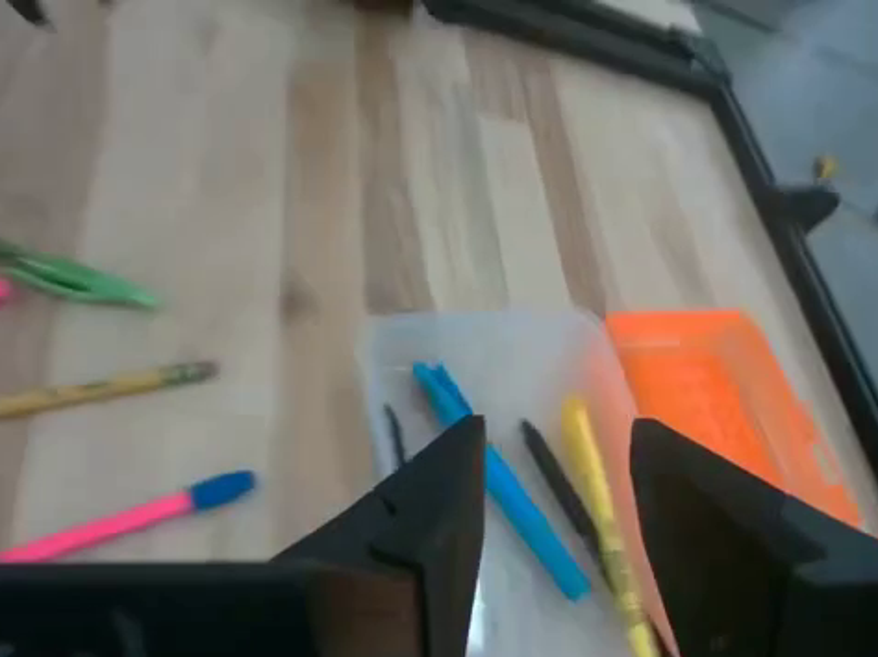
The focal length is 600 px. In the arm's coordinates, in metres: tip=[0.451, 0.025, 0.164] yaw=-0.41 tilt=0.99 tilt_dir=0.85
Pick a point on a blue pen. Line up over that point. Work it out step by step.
Blue pen: pixel (573, 589)
Spot straight below the gripper: (346, 593)
Error right in the image ≈ 0.097 m
Error up in the image ≈ 0.006 m
Image right, in the arm's axes = (cos(yaw), sin(yaw)) = (cos(-0.41), sin(-0.41)) = (0.917, -0.399)
Image up, in the arm's axes = (-sin(yaw), cos(yaw)) = (0.399, 0.917)
Move = error right × image right + error up × image up = 0.097 × (0.917, -0.399) + 0.006 × (0.399, 0.917) = (0.091, -0.033) m
Target = tip + move = (0.451, 0.025) + (0.091, -0.033) = (0.542, -0.008) m
Length of the move = √(0.091² + (-0.033)²) = 0.097 m
Lined up already (within 0.02 m)? 0.097 ≥ 0.02, so no
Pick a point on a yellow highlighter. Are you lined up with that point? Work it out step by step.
Yellow highlighter: pixel (578, 426)
Spot straight below the gripper: (346, 593)
Error right in the image ≈ 0.106 m
Error up in the image ≈ 0.087 m
Image right, in the arm's axes = (cos(yaw), sin(yaw)) = (cos(-0.41), sin(-0.41)) = (0.917, -0.399)
Image up, in the arm's axes = (-sin(yaw), cos(yaw)) = (0.399, 0.917)
Move = error right × image right + error up × image up = 0.106 × (0.917, -0.399) + 0.087 × (0.399, 0.917) = (0.132, 0.037) m
Target = tip + move = (0.451, 0.025) + (0.132, 0.037) = (0.583, 0.062) m
Length of the move = √(0.132² + 0.037²) = 0.137 m
Lined up (within 0.02 m)? 0.137 ≥ 0.02, so no
